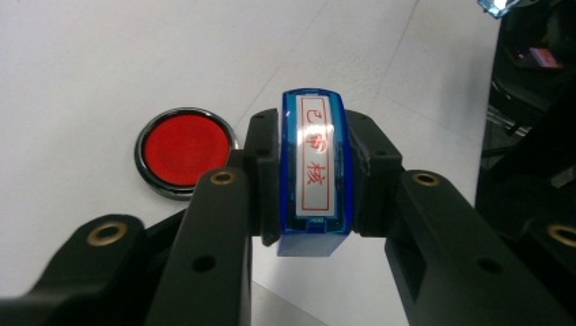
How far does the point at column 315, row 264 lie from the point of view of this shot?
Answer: approximately 0.195 metres
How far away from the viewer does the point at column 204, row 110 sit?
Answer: approximately 0.218 metres
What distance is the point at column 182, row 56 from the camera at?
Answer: approximately 0.256 metres
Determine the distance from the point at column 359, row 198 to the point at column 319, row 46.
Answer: approximately 0.241 metres
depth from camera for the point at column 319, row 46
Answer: approximately 0.292 metres
